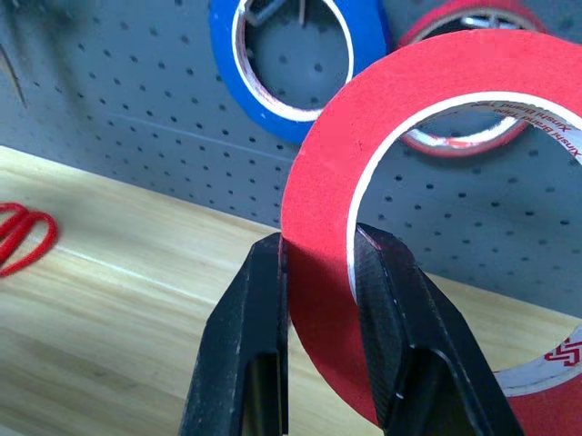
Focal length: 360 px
I'd like to know how much farther the point at (29, 154) is than the point at (39, 373) from where the camera is. [millimeters] Roughly is fine. Leave out the unit. Answer: 175
What distance is the point at (326, 239) from the camera at (millimeters)? Roughly is fine. Leave out the unit. Answer: 91
Camera distance of the point at (84, 98) (millimeters)? Roughly is fine. Leave out the unit. Answer: 345
I wonder if the point at (95, 328) is further away from the camera than the point at (448, 307). (Y/N) Answer: Y.
Estimate how far from the lens the point at (93, 93) is. [millimeters] Roughly is fine. Leave out the unit. Answer: 335
